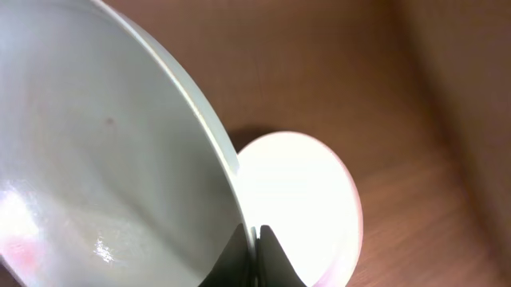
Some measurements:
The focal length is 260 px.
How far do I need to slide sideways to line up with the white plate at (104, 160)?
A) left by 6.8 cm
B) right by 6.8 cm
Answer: A) left by 6.8 cm
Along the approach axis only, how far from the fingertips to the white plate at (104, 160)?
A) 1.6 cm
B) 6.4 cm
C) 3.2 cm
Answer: C) 3.2 cm
